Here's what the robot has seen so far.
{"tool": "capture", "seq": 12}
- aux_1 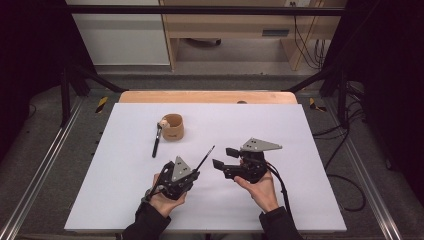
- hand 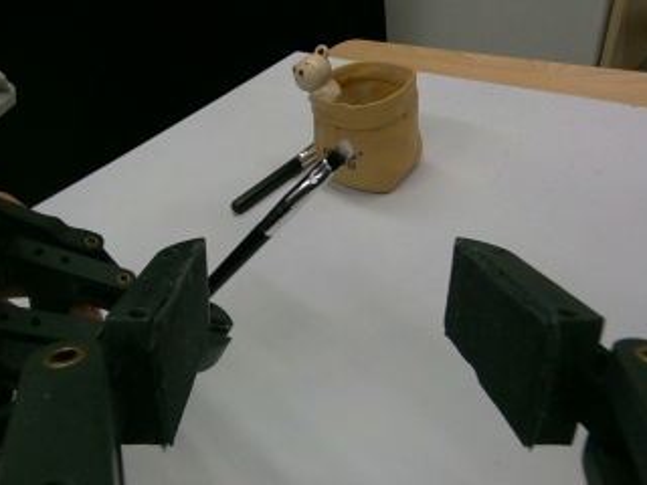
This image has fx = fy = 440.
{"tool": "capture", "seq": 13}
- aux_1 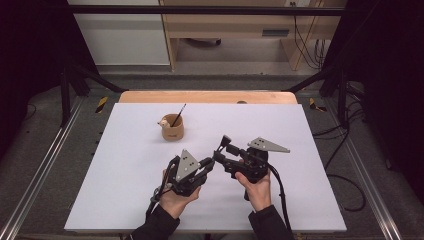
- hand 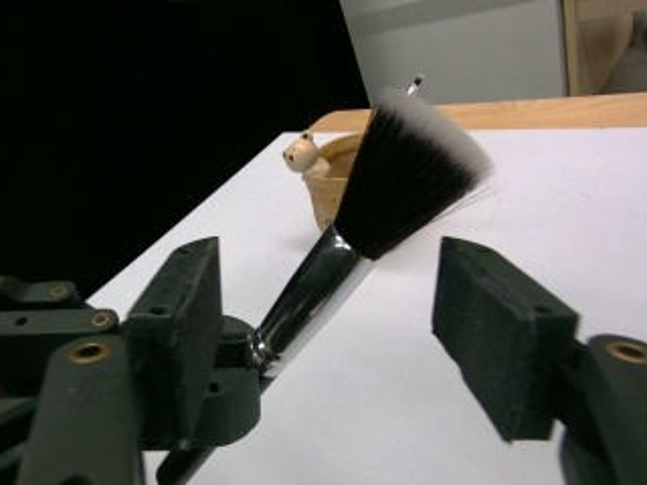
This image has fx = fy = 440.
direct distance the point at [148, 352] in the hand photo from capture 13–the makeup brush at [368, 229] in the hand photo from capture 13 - 0.050 metres
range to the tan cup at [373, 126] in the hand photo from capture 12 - 0.304 metres
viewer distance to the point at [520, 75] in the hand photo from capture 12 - 0.468 metres
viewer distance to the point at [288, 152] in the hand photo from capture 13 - 0.339 metres
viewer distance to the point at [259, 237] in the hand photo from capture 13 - 0.453 metres
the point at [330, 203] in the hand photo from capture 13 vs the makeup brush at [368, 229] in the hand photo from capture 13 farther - the point at [330, 203] in the hand photo from capture 13
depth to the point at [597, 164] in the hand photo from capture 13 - 0.352 metres
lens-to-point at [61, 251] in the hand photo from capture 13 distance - 1.018 metres
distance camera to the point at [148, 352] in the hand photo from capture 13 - 0.071 metres
